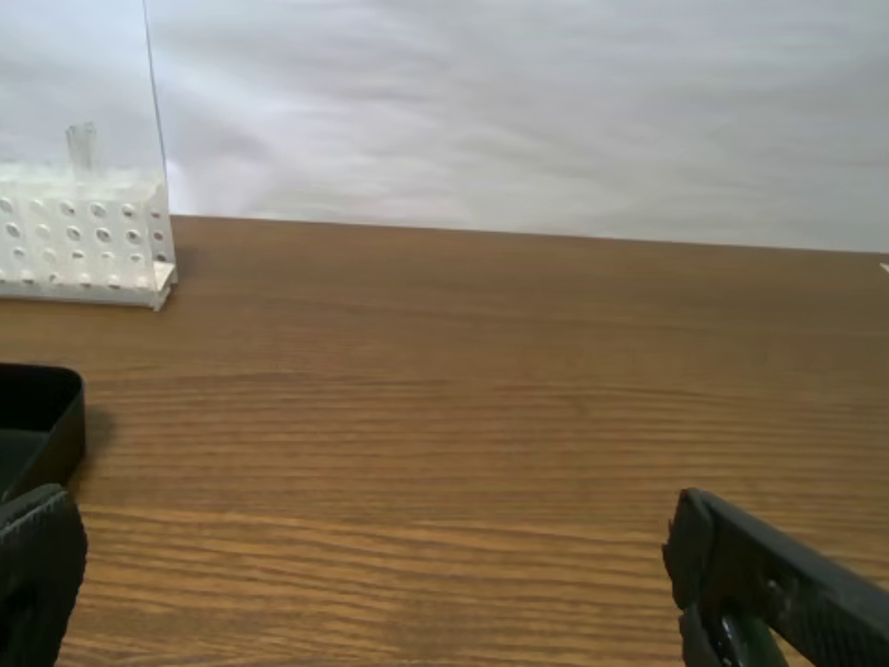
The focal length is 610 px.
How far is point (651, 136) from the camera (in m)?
0.579
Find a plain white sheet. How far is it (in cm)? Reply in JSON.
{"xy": [715, 121], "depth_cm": 57.0}
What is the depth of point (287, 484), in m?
0.329
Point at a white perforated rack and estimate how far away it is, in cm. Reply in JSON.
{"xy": [28, 232], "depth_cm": 44.7}
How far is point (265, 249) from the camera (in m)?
0.571
